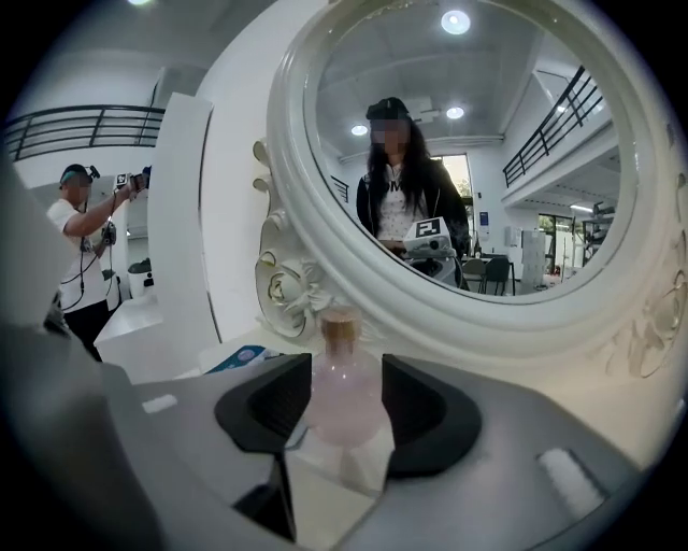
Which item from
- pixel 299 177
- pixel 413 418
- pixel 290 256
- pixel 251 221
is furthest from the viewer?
pixel 251 221

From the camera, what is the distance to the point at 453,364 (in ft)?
0.367

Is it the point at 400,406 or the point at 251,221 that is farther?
the point at 251,221

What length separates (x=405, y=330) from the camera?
126 millimetres

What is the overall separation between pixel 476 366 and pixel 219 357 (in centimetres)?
30.0

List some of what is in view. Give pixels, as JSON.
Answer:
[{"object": "ornate white round mirror", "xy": [288, 161]}, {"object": "cork stopper", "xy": [341, 324]}]

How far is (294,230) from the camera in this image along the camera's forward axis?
0.585 feet

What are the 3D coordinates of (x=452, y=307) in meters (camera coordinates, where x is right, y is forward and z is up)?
(0.081, 0.109, -0.026)

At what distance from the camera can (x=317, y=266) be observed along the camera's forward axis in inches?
6.75

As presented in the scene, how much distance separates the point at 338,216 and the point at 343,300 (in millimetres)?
82

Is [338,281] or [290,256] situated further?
[290,256]

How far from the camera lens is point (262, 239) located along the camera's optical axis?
219mm

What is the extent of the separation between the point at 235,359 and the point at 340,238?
207mm

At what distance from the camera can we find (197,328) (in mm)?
599

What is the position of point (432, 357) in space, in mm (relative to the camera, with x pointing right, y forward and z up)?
(76, 121, -73)

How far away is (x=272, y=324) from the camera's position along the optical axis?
0.236 m

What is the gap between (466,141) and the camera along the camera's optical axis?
2.642 m

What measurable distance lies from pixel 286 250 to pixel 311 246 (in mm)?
51
